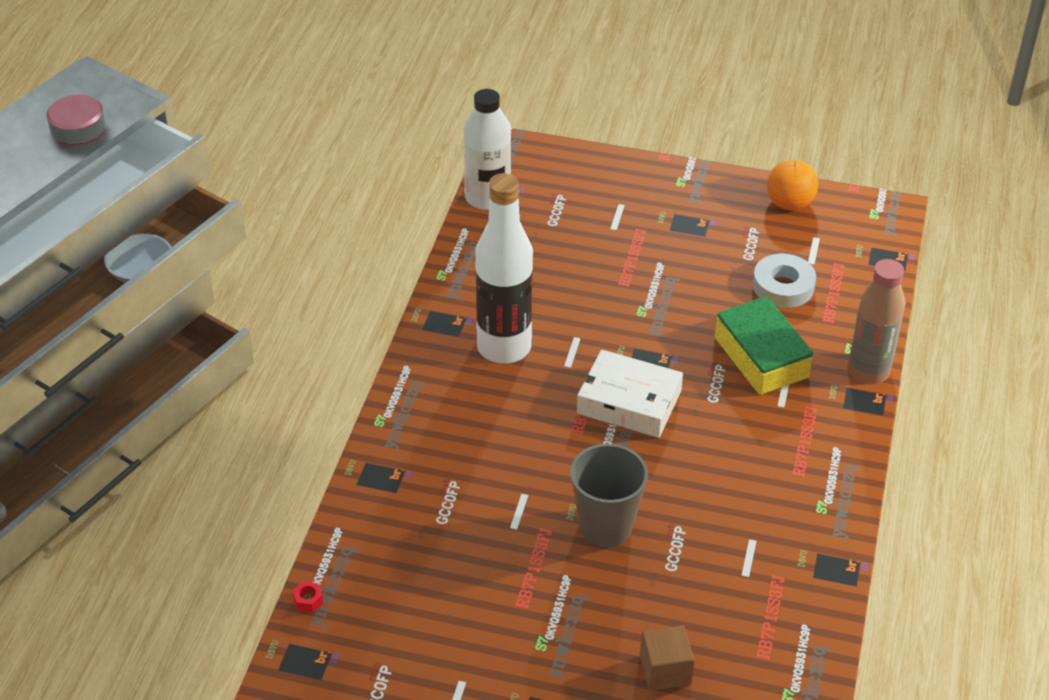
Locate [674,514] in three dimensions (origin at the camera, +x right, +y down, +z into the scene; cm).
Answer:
(15.1, 16.6, 180.4)

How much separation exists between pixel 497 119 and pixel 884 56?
1902 mm

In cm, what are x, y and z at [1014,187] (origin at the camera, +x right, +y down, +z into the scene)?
(94.9, -31.5, 345.5)

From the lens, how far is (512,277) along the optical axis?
6.118 feet

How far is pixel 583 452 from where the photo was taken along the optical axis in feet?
5.745

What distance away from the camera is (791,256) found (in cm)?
205.1

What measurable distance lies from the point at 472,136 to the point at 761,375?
1.470ft

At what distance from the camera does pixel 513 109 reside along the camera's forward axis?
3.617 metres

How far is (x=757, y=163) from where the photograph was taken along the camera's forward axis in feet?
11.485

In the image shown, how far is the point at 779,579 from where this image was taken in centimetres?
174.7

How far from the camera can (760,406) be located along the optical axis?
1.910 m

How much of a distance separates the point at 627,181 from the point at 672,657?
0.728m

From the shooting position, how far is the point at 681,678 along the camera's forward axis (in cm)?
164.8

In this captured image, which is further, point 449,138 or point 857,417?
point 449,138

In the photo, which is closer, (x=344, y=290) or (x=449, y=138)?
(x=344, y=290)

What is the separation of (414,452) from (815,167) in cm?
182.9

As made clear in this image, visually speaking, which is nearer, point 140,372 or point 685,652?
point 685,652
